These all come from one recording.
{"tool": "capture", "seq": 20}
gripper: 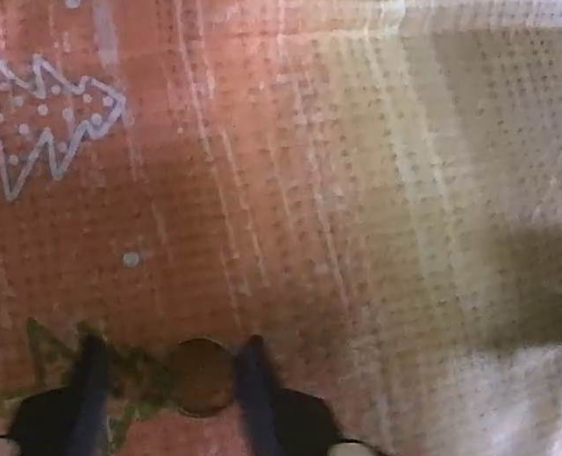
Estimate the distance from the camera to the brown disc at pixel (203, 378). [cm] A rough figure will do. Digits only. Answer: 12
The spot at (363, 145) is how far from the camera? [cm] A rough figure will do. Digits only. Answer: 14
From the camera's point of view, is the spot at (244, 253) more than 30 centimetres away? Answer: no
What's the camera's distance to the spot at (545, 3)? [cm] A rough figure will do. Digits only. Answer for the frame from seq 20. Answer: 16
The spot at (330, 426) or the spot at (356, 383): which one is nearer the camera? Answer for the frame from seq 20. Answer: spot at (330, 426)
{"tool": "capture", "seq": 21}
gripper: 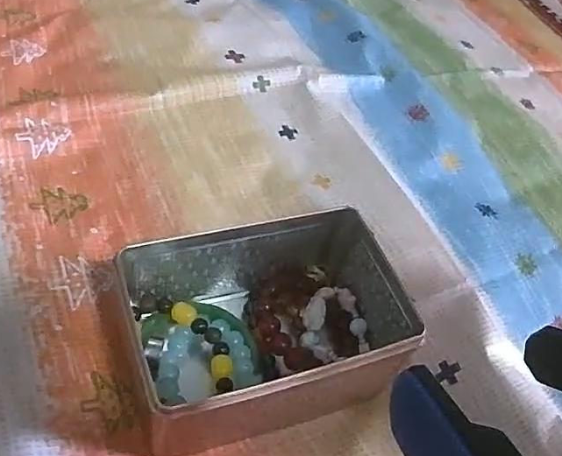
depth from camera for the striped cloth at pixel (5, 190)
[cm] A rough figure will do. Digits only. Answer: 34
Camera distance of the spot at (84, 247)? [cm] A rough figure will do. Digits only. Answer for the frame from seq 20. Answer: 12
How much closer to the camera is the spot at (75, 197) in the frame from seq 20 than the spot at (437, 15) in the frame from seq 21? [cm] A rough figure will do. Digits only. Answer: 55
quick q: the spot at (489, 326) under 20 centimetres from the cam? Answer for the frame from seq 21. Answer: no
